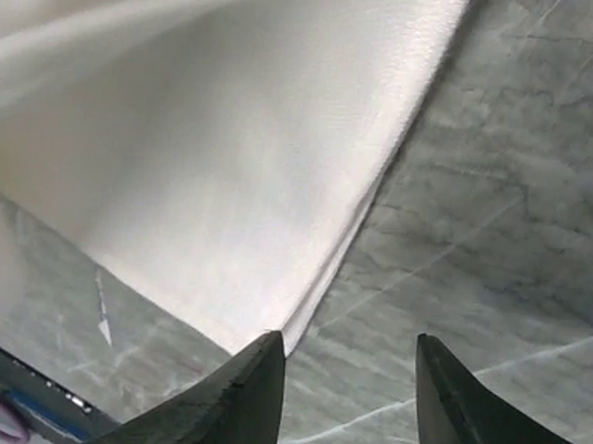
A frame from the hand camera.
1. Distance between the spot at [458, 282] and the spot at [354, 80] please
Measure in cm. Round it.
approx. 6 cm
2. What's the distance to the spot at [236, 192] from the camera position in cm? Round it.
approx. 18 cm
3. How much further from the camera does the spot at [166, 239] appear to be than the spot at [412, 178] in cm? Round it.
approx. 7 cm
4. How far away does the spot at [147, 68] sit from the point where this was shot in cm? Round it.
approx. 17 cm
5. From where this photo was taken, how far away is the spot at [17, 224] in cm? Round it.
approx. 27 cm
6. What is the depth value of the spot at [458, 282] in cm? Round it.
approx. 16 cm
7. What distance is there between the spot at [147, 68] and the spot at [412, 178] in cm? Round it.
approx. 8 cm
